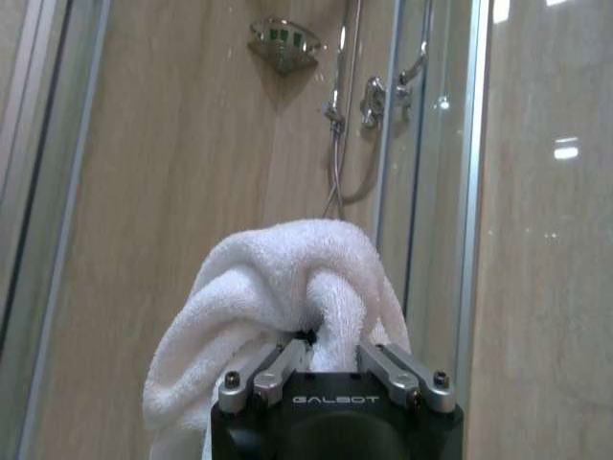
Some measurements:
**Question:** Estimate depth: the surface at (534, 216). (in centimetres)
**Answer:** about 76.6 centimetres

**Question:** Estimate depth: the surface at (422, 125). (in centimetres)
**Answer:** about 103.3 centimetres

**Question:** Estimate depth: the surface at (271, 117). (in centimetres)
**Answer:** about 141.9 centimetres

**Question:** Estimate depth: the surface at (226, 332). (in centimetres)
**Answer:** about 22.6 centimetres

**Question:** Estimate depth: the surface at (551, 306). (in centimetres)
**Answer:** about 72.4 centimetres

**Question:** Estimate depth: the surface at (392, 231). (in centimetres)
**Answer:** about 104.6 centimetres

